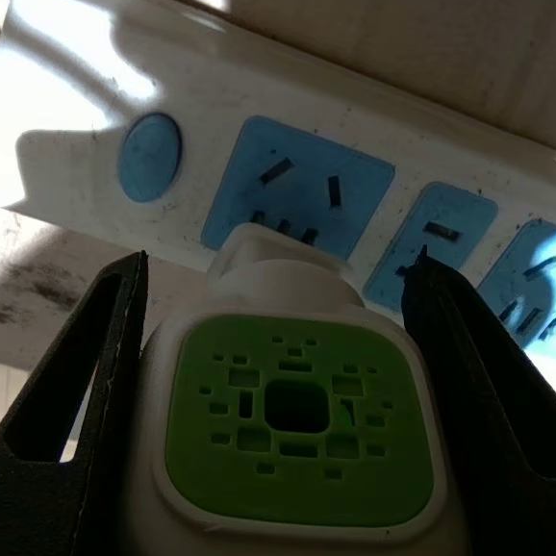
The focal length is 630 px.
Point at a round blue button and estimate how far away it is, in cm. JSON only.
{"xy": [151, 148], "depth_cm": 14.4}
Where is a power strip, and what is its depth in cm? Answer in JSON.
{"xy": [189, 132], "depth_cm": 14.3}
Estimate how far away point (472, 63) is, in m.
0.148
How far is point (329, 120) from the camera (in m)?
0.140
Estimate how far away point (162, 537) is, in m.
0.077
